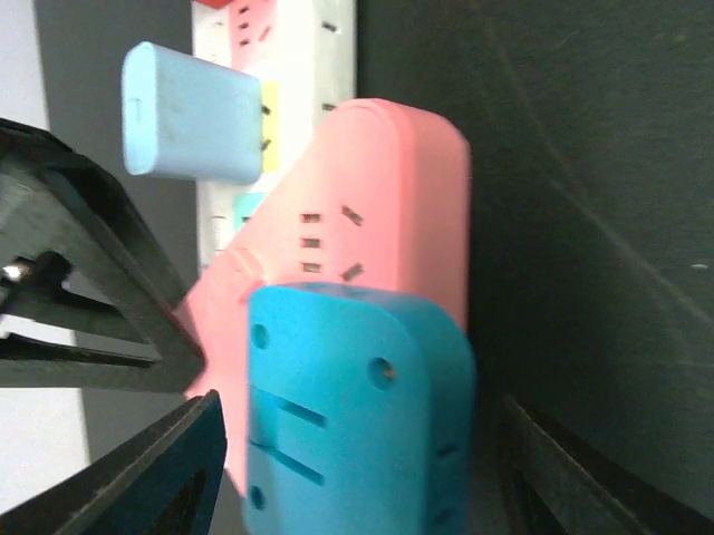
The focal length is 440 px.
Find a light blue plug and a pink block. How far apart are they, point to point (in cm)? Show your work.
Light blue plug: at (192, 116), depth ≈ 14.2 cm
Pink block: at (370, 208), depth ≈ 9.6 cm
Offset across the image ≈ 6.7 cm
Depth offset = 14.2 - 9.6 = 4.6 cm
Total distance = √(offset across the image² + depth offset²) = √(6.7² + 4.6²) = 8.1 cm
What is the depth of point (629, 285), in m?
0.115
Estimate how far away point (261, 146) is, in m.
0.163
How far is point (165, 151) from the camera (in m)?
0.136
